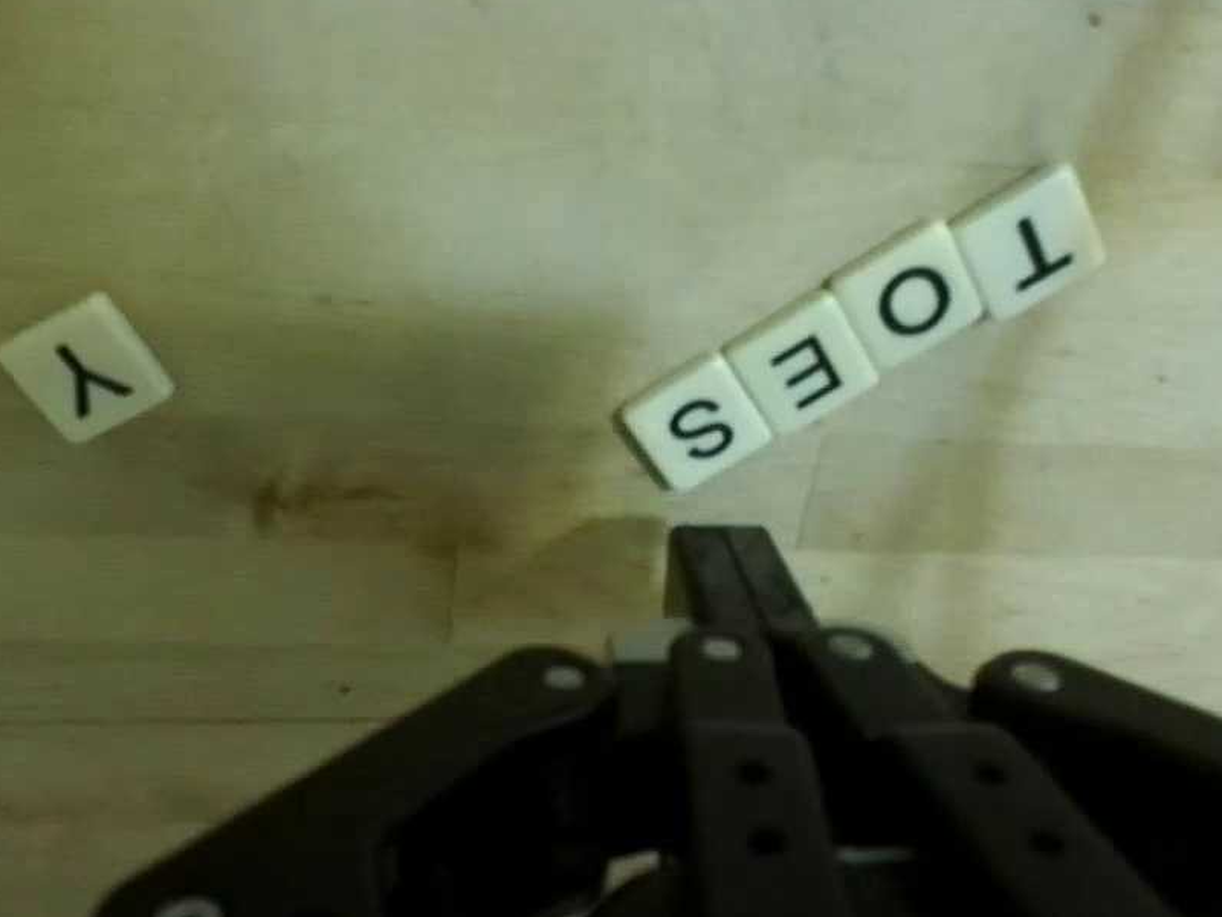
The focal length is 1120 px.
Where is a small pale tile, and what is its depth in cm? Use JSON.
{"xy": [84, 367], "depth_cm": 16.6}
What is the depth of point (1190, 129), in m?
0.165
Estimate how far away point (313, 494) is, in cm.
18.7
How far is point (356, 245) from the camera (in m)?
0.164
